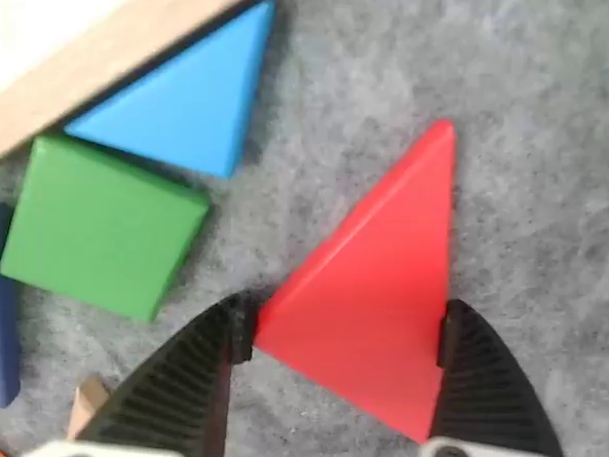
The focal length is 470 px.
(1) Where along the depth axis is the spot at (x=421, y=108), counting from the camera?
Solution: 0.094 meters
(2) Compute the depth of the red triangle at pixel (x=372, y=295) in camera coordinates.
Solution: 0.104 meters
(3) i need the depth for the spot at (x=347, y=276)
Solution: 0.102 meters
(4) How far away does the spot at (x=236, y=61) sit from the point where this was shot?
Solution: 0.084 meters
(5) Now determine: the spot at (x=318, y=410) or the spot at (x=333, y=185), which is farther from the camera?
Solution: The spot at (x=318, y=410)
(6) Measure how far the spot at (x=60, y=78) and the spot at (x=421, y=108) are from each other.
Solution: 0.069 meters
